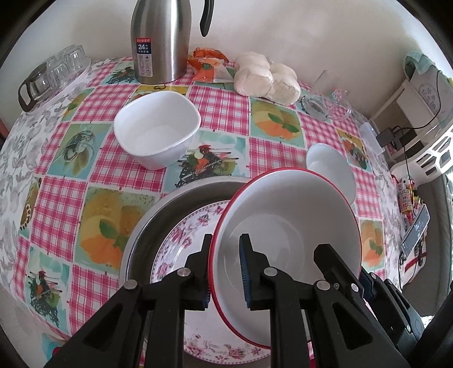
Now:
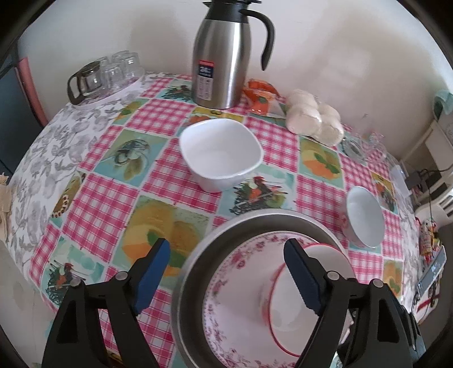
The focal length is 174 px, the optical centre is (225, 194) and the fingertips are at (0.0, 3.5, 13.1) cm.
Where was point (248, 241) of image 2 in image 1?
[187, 216]
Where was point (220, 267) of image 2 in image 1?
[159, 249]
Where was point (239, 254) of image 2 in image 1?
[180, 232]
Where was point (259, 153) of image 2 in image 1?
[195, 119]
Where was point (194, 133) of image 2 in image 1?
[129, 112]
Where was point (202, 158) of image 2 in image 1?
[139, 136]
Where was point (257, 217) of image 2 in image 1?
[195, 189]
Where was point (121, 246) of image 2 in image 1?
[79, 242]
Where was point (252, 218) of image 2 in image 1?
[189, 191]
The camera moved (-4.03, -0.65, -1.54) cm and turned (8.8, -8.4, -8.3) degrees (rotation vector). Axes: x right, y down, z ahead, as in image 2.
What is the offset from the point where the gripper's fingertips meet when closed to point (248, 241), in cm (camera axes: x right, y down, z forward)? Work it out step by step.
In image 1: (187, 216)
Lens distortion: small
Corrected for the turn = (187, 216) rotated by (-8.8, 8.4, 8.3) degrees = (208, 239)
Disparity in x = 208 - 248 = -40 px
Pixels from centre = 208 - 225 = -17 px
Depth = (focal length × move right - pixels from centre × move ahead) / disparity = (174 × (-4.03) - (-17) × (-1.54)) / (-40) = (-701.22 - 26.18) / (-40) = -727.4 / (-40) = 18.2 cm
Right of the camera = (x - centre x) × depth / focal length = (248 - 225) × 18.2 / 174 = 2.4 cm
Down from the camera = (y - centre y) × depth / focal length = (241 - 194) × 18.2 / 174 = 4.9 cm
Offset = (right, down, depth) - fingertips = (2.4, 4.9, 18.2) - (0.0, 3.5, 13.1) = (2.4, 1.4, 5.1) cm
Between the fingers? no
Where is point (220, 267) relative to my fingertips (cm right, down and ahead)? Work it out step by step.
In image 1: (159, 249)
Lens distortion: too large to triangulate
Estimated depth ≈ 15.7 cm
Right of the camera ≈ -0.5 cm
Down from the camera ≈ 7.0 cm
Offset = (right, down, depth) - fingertips = (-0.5, 7.0, 15.7) - (0.0, 3.5, 13.1) = (-0.5, 3.5, 2.6) cm
Between the fingers? no
